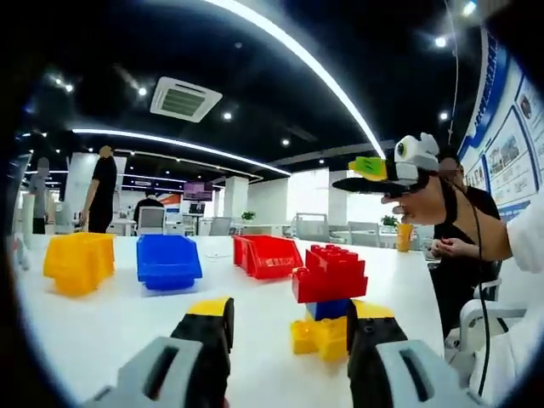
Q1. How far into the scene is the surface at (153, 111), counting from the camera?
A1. Approximately 6ft.

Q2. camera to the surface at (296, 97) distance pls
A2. Approximately 8ft.

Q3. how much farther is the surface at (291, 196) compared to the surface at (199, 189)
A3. Approximately 8ft.

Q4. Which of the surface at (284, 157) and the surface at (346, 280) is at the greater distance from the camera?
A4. The surface at (284, 157).

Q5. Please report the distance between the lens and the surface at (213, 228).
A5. Approximately 9ft.

